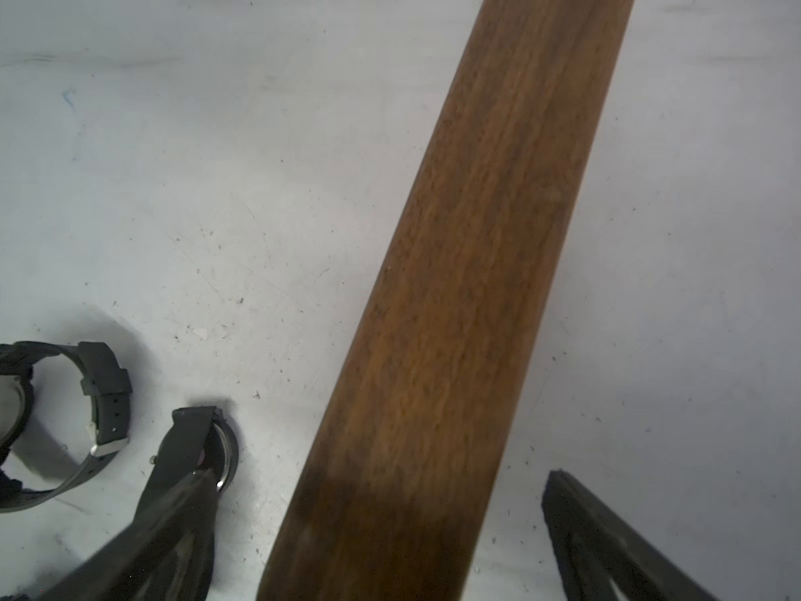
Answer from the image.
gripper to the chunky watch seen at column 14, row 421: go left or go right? left
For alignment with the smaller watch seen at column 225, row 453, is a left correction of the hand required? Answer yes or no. Yes.
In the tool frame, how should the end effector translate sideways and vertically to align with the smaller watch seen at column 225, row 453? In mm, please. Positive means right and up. (-76, -49)
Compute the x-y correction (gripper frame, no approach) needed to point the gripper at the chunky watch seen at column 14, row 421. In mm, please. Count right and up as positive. (-193, -45)
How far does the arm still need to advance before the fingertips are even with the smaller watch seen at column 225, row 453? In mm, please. 54
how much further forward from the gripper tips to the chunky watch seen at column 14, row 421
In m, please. 0.068
